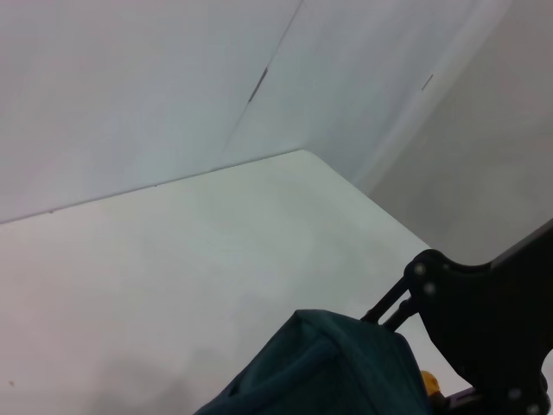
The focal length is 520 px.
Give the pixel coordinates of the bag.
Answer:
[328,372]

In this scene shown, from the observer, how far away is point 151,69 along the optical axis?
1.431ft

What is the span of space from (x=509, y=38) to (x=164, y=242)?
133.5 cm

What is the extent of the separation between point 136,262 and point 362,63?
50.9cm

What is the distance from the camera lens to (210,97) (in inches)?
21.21

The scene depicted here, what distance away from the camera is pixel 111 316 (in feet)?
1.36

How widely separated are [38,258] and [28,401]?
0.13 m

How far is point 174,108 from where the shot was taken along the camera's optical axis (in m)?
0.50

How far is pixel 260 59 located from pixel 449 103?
1.19 meters

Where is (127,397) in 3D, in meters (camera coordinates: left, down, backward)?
(0.100, 0.130, -0.369)

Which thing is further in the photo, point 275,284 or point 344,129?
point 344,129

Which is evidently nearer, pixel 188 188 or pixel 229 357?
pixel 229 357

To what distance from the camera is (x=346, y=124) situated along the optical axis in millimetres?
991

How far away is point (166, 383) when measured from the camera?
393 millimetres

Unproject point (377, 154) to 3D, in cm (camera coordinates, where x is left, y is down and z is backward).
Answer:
(-28.5, -15.0, -141.9)

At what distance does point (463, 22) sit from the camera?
1.13m

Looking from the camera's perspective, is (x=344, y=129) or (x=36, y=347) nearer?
(x=36, y=347)

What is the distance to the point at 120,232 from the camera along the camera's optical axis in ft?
1.63
